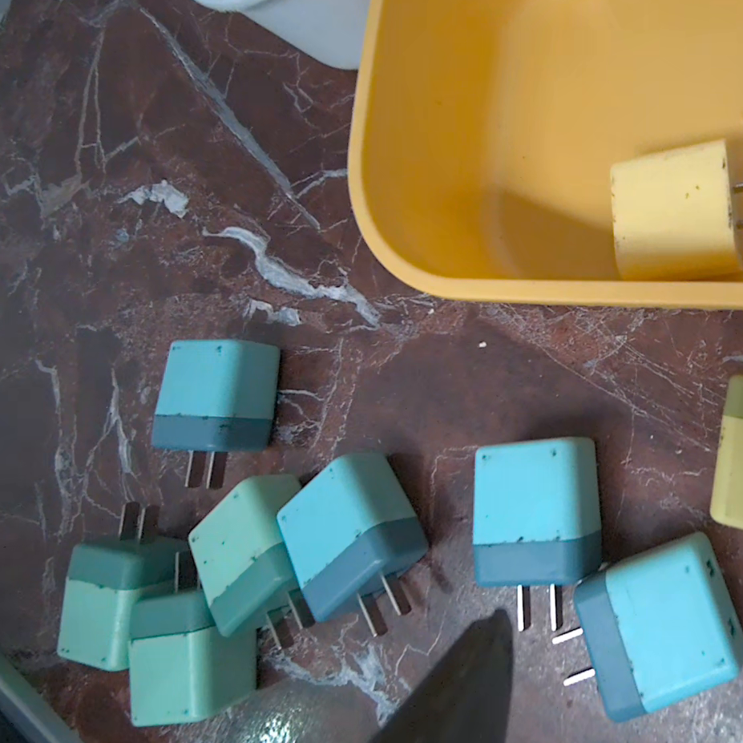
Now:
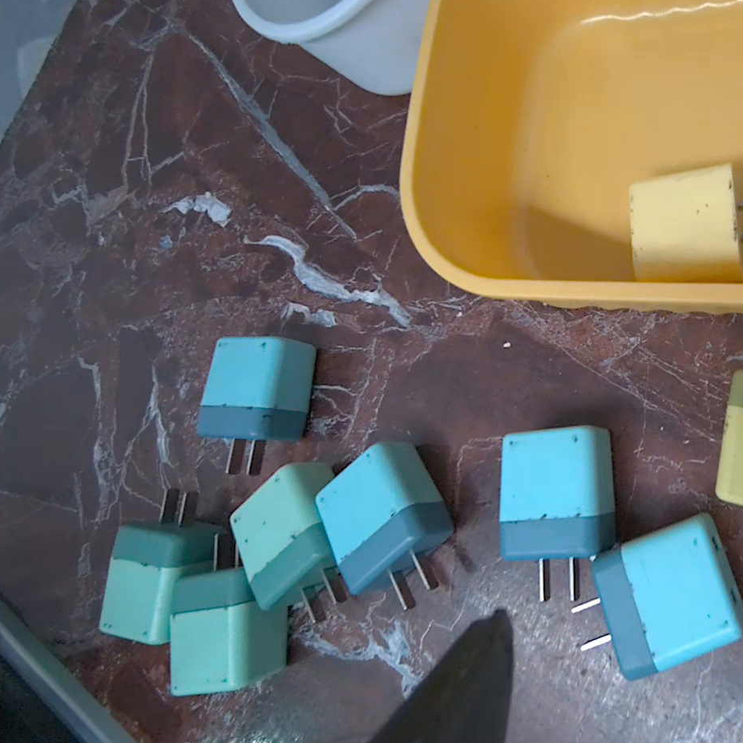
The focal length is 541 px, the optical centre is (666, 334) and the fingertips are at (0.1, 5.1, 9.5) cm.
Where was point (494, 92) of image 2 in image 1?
[459, 63]
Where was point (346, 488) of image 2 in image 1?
[308, 506]
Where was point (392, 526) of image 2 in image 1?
[358, 548]
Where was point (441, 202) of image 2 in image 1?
[395, 191]
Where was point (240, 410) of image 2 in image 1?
[195, 420]
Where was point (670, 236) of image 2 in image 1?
[657, 223]
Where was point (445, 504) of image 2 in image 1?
[418, 520]
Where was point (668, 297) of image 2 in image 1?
[651, 298]
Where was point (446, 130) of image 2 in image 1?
[400, 109]
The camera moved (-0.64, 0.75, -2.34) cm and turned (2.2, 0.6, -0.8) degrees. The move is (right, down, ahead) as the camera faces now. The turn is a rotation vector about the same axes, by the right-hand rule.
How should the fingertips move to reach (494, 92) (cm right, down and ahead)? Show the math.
Match in image 1: (459, 63)
Lens distortion: small
Without the rotation = (459, 63) rotated by (-2.2, -0.6, 0.8) degrees = (460, 85)
Parallax in x = 460 - 494 = -34 px
Pixels from centre = 460 - 666 = -206 px
Depth = (focal length * move right - pixels from centre * move ahead) / parallax = (541 * (-0.64) - (-206) * (-2.34)) / (-34) = (-346.24 - 482.04) / (-34) = -828.28 / (-34) = 24.4 cm
Right of the camera ≈ -7.7 cm
Down from the camera ≈ -10.2 cm
Offset = (right, down, depth) - fingertips = (-7.7, -10.2, 24.4) - (0.1, 5.1, 9.5) = (-7.8, -15.3, 14.9) cm
Between the fingers? no
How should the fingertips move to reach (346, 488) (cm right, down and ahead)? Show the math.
Match in image 1: (308, 506)
Lens distortion: small
Without the rotation = (308, 506) rotated by (-2.2, -0.6, 0.8) degrees = (292, 525)
Parallax in x = 292 - 346 = -54 px
Pixels from centre = 292 - 666 = -374 px
Depth = (focal length * move right - pixels from centre * move ahead) / parallax = (541 * (-0.64) - (-374) * (-2.34)) / (-54) = (-346.24 - 875.16) / (-54) = -1221.4 / (-54) = 22.6 cm
Right of the camera ≈ -13.4 cm
Down from the camera ≈ 6.0 cm
Offset = (right, down, depth) - fingertips = (-13.4, 6.0, 22.6) - (0.1, 5.1, 9.5) = (-13.5, 0.9, 13.1) cm
Between the fingers? no
